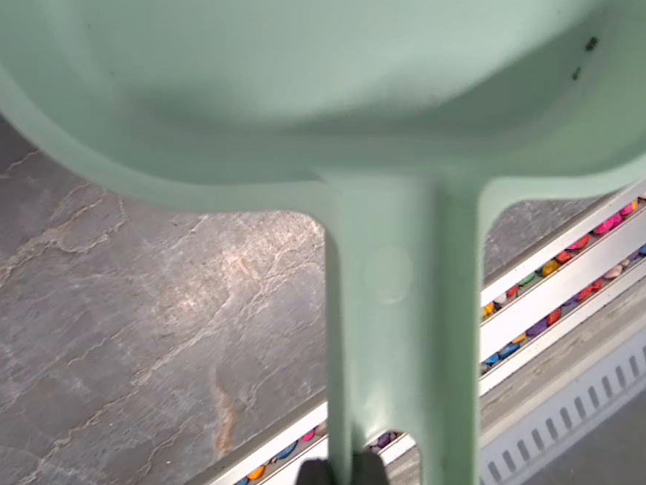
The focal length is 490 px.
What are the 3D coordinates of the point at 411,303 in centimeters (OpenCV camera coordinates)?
(1.6, 1.0, 9.2)

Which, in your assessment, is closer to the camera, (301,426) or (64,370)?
(64,370)

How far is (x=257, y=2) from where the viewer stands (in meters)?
0.10

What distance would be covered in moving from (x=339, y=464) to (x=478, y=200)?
0.159 ft

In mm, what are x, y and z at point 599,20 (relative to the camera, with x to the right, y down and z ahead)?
(64, -48, 110)

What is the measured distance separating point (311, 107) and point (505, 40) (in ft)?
0.15

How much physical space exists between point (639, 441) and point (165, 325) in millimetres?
321

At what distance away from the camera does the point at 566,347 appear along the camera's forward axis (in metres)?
0.30

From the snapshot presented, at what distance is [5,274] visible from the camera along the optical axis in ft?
0.67

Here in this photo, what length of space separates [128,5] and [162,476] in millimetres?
236

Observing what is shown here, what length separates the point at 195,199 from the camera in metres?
0.07

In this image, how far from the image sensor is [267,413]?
25.7 centimetres

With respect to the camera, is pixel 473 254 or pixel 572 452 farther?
pixel 572 452

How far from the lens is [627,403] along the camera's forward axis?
0.33 metres

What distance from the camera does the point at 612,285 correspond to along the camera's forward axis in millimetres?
300

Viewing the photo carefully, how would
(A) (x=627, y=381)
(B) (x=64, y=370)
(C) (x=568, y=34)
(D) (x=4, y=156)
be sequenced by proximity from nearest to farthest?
1. (C) (x=568, y=34)
2. (D) (x=4, y=156)
3. (B) (x=64, y=370)
4. (A) (x=627, y=381)

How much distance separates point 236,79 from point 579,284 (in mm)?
260

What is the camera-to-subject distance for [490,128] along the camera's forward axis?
112mm

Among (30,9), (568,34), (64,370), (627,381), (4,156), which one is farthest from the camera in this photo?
(627,381)

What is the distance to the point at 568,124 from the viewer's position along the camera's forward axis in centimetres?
10.7

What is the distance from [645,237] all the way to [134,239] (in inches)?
11.24

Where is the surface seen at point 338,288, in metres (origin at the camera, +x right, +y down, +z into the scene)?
(0.003, 0.007, 0.083)

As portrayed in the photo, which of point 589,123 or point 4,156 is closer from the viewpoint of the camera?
point 589,123
